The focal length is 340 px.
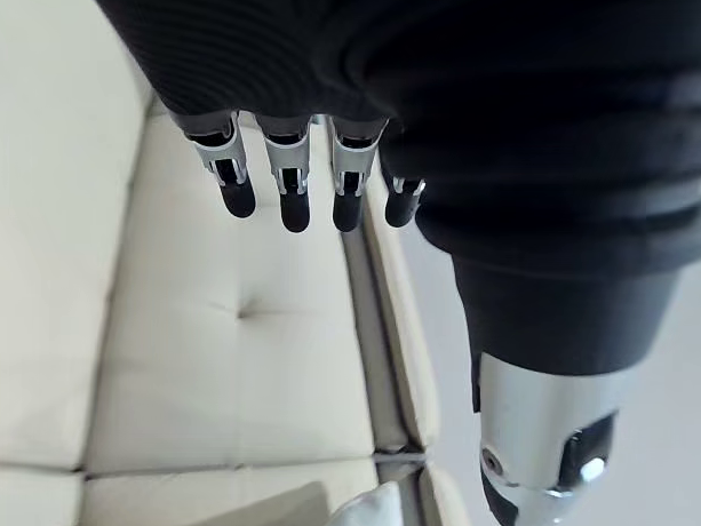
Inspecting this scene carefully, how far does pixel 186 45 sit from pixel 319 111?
2.7cm

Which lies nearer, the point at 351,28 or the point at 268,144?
the point at 351,28

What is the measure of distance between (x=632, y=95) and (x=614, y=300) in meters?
0.030

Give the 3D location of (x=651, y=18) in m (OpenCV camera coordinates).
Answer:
(0.031, -0.025, 0.035)

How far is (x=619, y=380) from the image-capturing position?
0.201 ft

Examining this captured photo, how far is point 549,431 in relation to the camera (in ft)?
0.230

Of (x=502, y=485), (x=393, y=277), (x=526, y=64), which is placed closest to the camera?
(x=526, y=64)

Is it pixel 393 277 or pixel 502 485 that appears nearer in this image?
pixel 502 485

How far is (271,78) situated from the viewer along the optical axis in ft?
0.227

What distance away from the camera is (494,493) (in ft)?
0.314

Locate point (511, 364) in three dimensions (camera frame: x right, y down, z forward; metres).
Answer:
(0.032, 0.020, 0.066)

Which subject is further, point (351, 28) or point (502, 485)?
point (502, 485)

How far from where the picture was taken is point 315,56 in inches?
2.35

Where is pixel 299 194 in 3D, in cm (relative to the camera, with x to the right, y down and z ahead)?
(-2.6, -3.4, 17.5)

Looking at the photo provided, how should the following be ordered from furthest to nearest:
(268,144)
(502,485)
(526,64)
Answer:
1. (268,144)
2. (502,485)
3. (526,64)

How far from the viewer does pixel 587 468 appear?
7.8cm

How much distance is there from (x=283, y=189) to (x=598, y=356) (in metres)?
0.146

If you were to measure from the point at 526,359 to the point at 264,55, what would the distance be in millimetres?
74

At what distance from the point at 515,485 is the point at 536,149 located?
0.087 m

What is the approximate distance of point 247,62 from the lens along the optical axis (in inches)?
2.62

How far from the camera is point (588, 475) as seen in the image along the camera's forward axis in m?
0.081

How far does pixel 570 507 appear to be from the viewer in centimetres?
9.0

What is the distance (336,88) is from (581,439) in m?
0.088
